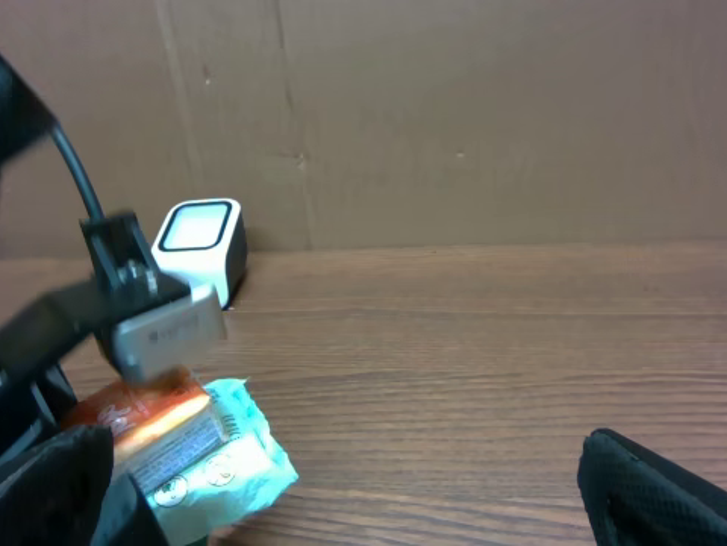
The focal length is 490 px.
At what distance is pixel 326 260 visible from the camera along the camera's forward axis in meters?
0.620

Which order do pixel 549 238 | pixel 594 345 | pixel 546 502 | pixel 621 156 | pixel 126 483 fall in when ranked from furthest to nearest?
1. pixel 549 238
2. pixel 621 156
3. pixel 594 345
4. pixel 546 502
5. pixel 126 483

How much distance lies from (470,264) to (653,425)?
27.3cm

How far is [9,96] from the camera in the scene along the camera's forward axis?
0.407 ft

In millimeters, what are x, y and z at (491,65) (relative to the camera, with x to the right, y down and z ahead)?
(136, -220, 524)

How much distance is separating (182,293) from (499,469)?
230 millimetres

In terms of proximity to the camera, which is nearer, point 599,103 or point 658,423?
point 658,423

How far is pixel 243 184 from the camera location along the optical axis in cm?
62.3

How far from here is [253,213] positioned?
2.099ft

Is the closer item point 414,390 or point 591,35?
point 414,390

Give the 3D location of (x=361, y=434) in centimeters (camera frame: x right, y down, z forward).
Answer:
(-0.2, 11.4, 34.9)

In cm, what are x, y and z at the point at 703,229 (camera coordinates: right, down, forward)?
(38.9, -5.0, 57.1)

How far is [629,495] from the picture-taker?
0.264ft

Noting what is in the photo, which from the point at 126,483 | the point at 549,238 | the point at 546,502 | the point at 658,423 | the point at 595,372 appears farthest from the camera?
the point at 549,238

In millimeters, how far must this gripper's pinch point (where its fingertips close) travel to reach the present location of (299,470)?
251

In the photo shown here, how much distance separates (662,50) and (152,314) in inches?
21.57

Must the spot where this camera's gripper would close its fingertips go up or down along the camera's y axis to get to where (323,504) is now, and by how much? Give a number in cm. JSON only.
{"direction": "down", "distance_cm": 10.6}

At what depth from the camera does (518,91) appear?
53.2cm

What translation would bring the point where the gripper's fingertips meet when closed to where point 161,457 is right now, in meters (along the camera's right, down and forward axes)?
(-0.073, 0.035, 0.088)

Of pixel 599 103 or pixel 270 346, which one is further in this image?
pixel 599 103

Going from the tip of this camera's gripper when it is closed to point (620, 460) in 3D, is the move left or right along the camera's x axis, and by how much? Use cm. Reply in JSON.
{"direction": "right", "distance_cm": 4.6}

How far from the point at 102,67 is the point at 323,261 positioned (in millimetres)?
358

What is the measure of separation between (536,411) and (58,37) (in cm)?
66.1

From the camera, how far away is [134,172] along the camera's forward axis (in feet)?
2.094

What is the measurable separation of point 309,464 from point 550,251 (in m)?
0.397

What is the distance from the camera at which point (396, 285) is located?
0.542m

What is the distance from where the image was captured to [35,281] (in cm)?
64.1
